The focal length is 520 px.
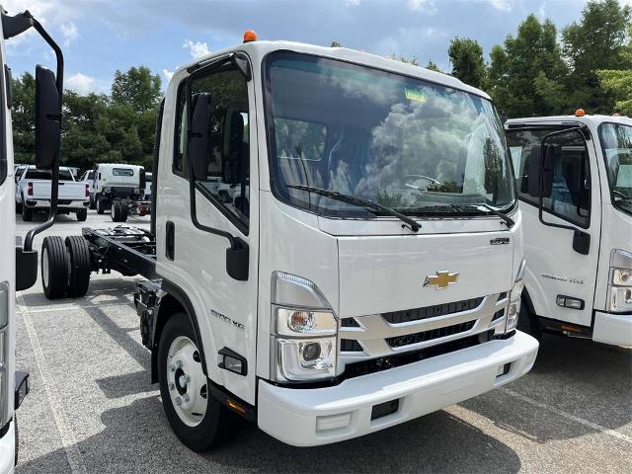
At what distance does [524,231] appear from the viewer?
510 centimetres

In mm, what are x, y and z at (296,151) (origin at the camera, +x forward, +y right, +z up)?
(2660, -99, 438)

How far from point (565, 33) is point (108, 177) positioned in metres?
24.5

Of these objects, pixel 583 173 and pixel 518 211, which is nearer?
pixel 518 211

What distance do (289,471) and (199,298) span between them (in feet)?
3.83

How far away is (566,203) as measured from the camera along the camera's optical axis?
4793 millimetres

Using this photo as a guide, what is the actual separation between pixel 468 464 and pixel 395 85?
2415mm

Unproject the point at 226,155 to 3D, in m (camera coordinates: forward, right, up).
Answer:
(2.82, -0.49, 0.44)

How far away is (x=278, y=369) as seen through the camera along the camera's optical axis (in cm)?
252

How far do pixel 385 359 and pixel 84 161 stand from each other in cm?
4342

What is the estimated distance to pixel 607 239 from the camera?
14.8ft

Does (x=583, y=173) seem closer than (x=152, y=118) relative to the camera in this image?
Yes

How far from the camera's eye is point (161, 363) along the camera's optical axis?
357 cm

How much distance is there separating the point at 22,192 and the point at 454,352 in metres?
19.5

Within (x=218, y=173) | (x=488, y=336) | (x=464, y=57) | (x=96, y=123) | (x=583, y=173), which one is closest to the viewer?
(x=218, y=173)

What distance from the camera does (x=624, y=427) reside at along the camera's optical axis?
13.1 feet

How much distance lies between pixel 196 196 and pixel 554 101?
25983 mm

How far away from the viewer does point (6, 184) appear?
84.0 inches

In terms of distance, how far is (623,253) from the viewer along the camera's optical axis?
4.43m

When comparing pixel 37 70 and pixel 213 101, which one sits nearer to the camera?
pixel 37 70

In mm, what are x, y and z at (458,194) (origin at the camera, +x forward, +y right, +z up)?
(3342, 920, 277)

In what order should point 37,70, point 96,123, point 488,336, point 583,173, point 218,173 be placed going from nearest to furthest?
1. point 37,70
2. point 218,173
3. point 488,336
4. point 583,173
5. point 96,123

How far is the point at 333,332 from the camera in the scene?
8.34 ft
